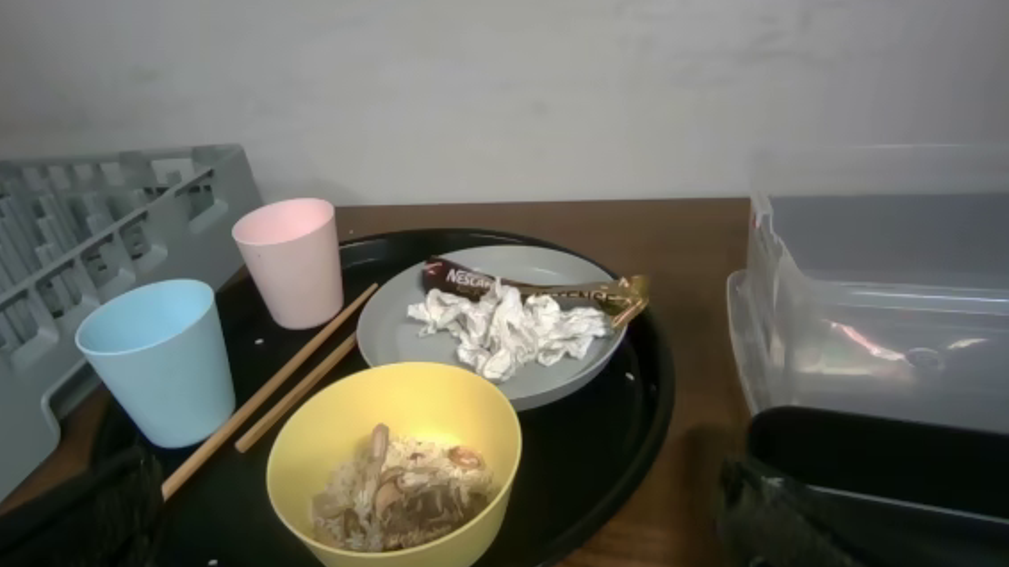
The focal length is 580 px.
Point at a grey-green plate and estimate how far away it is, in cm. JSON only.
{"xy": [539, 266], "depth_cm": 46.5}
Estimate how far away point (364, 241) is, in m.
0.527
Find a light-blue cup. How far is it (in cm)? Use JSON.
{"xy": [186, 375], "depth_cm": 32.6}
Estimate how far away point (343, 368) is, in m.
0.406
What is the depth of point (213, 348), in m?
0.340
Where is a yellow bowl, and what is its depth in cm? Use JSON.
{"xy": [435, 402], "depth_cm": 32.3}
